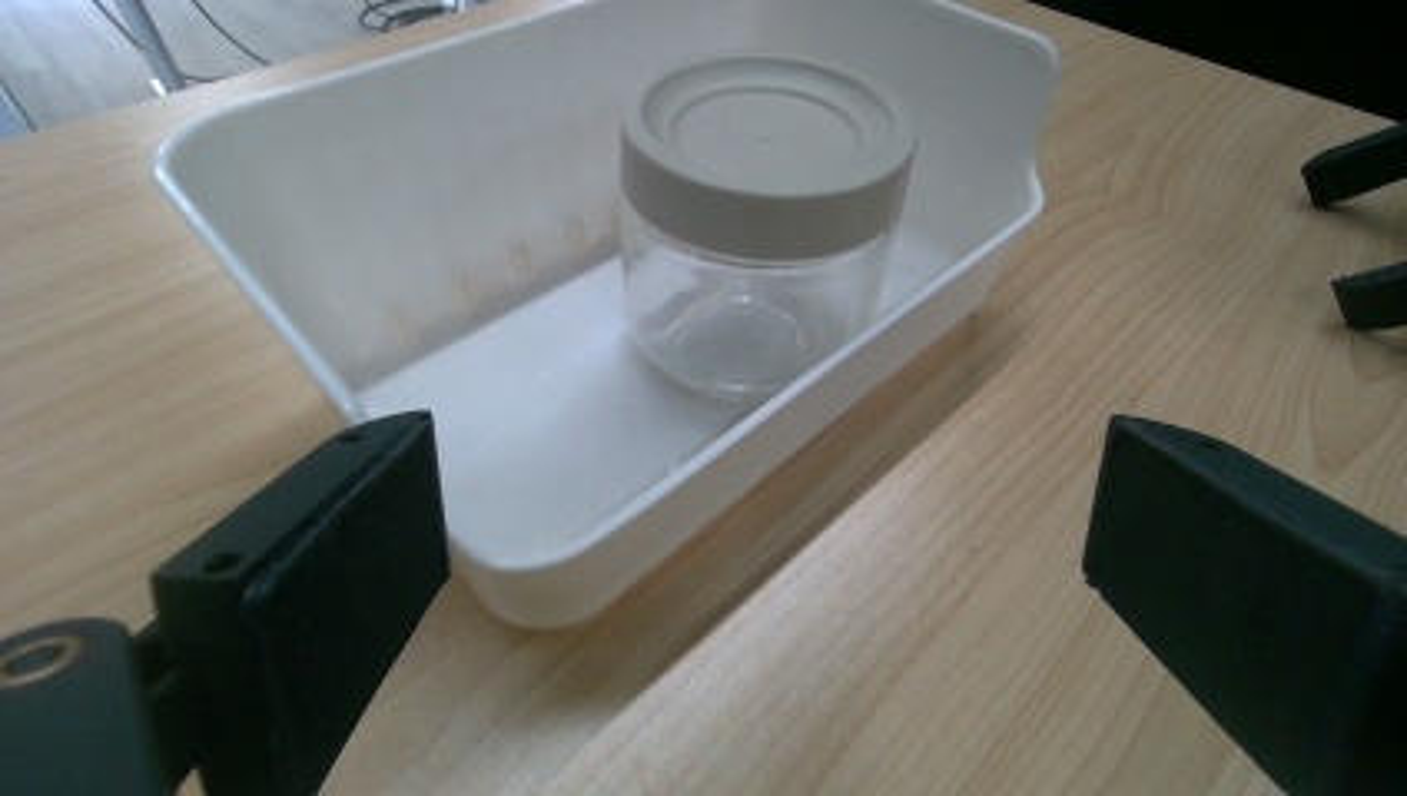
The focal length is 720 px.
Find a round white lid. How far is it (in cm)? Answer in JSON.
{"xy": [768, 140], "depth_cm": 19.5}
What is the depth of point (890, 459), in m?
0.230
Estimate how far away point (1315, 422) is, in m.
0.246
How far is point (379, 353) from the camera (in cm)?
24.4
